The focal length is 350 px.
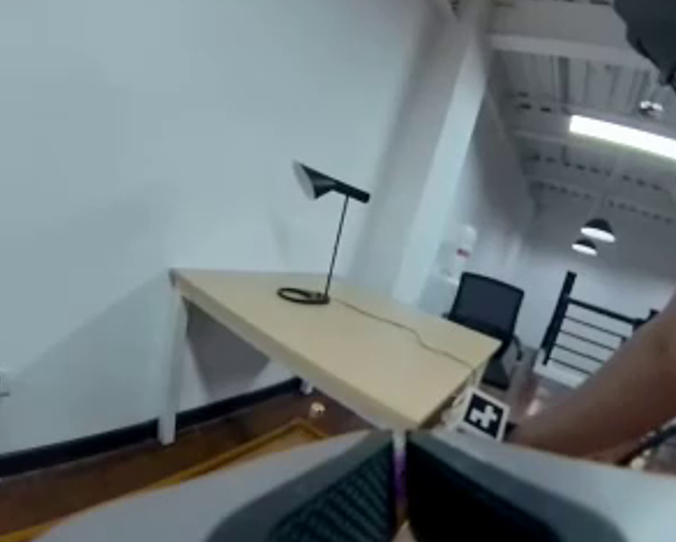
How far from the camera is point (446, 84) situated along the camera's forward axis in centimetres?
188.1

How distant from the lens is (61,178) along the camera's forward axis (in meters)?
0.797

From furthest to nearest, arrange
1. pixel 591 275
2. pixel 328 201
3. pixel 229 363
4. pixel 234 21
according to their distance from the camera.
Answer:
pixel 591 275 → pixel 328 201 → pixel 229 363 → pixel 234 21

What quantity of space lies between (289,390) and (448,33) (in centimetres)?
238.7

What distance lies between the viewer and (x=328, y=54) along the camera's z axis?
53.06 inches

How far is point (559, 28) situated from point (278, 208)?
6.646ft

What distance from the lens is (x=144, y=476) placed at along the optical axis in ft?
3.536

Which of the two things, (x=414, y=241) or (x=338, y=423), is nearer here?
(x=338, y=423)

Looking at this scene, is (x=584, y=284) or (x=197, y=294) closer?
(x=197, y=294)

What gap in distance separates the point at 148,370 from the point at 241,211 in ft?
2.255

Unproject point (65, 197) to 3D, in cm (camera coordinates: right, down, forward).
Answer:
(-74.9, -19.6, 82.3)

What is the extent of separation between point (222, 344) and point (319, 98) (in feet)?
3.717

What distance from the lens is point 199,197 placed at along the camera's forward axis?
45.36 inches

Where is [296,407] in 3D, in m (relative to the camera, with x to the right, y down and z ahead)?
(-0.230, 0.733, 1.808)

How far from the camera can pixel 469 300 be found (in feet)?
7.409

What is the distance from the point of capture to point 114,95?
0.826 m

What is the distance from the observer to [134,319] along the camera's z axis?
109.9 centimetres

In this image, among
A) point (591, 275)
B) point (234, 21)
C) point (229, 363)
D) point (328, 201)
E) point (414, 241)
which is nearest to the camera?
point (234, 21)

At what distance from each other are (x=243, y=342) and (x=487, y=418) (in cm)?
130.0

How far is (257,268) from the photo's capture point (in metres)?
1.467

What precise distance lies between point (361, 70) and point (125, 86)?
1.087 meters

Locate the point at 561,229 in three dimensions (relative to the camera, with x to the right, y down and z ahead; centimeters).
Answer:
(353.8, -65.4, 483.6)

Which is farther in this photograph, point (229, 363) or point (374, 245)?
point (374, 245)
